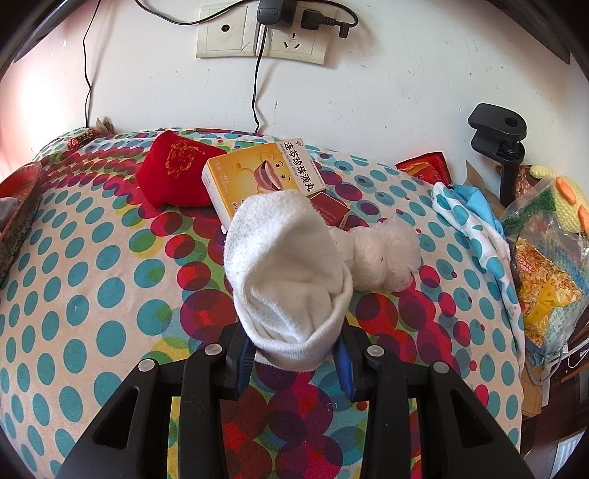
In this photo, of point (468,176) and point (172,307), the one closer to the camera is point (172,307).
Looking through the camera, point (331,367) is about 114 mm away.
Point (412,178) is at a depth of 279 mm.
